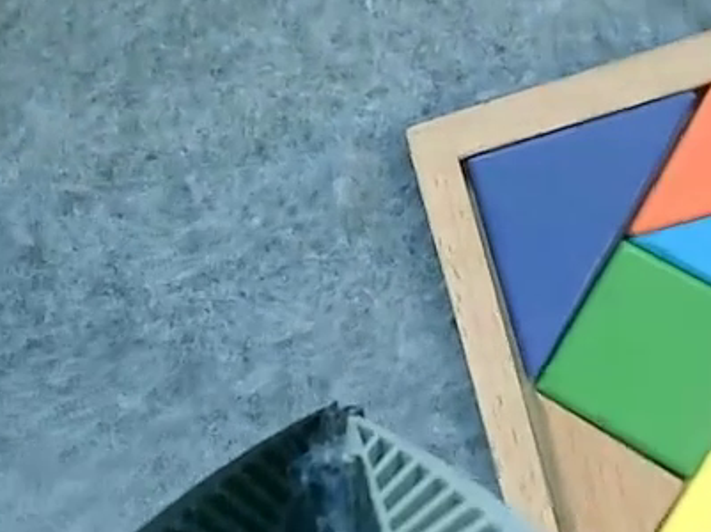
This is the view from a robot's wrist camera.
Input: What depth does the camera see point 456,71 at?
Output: Maybe 0.177 meters.
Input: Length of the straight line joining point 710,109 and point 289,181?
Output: Just about 0.088 meters.
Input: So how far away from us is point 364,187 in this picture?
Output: It's about 0.179 meters away.
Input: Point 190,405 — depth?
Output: Point 190,405 sits about 0.183 meters away.
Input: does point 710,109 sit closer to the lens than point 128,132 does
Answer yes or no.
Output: yes
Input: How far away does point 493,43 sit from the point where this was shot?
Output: Estimated at 0.176 meters.
